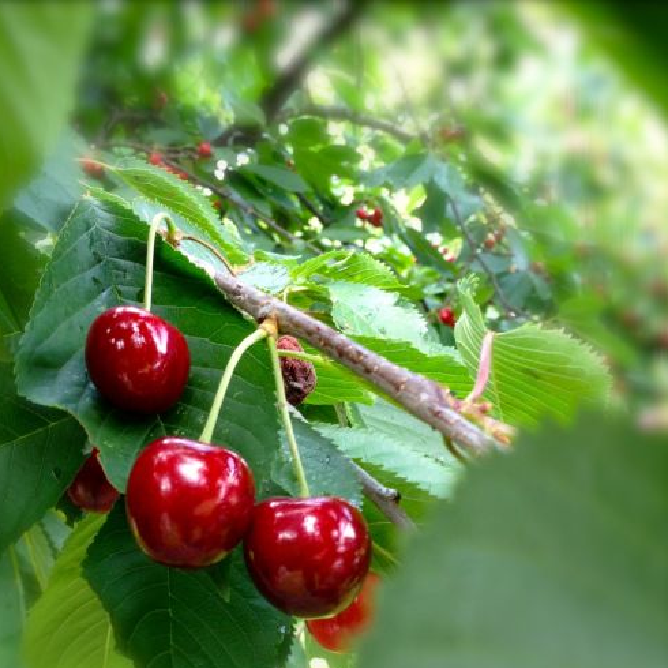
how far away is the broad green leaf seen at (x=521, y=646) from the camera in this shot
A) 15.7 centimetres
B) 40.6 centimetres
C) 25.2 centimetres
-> A)
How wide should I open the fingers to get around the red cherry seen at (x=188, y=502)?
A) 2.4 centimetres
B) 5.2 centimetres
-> A)
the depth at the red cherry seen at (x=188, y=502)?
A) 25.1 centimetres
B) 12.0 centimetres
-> A)
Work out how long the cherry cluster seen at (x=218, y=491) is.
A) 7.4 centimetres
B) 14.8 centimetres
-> A)
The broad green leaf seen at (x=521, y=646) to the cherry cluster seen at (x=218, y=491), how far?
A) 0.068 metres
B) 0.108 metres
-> B)
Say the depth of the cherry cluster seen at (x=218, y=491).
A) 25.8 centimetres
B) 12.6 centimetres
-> A)
